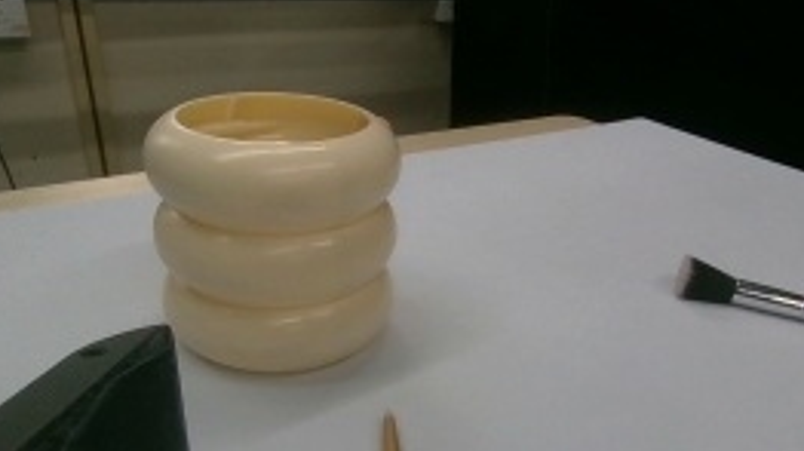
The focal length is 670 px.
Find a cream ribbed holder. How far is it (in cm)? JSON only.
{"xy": [271, 164], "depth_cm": 23.7}
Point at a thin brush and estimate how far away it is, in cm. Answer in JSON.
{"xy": [704, 283], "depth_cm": 36.4}
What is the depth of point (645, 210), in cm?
48.6
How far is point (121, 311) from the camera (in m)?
0.315
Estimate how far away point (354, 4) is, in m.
1.685
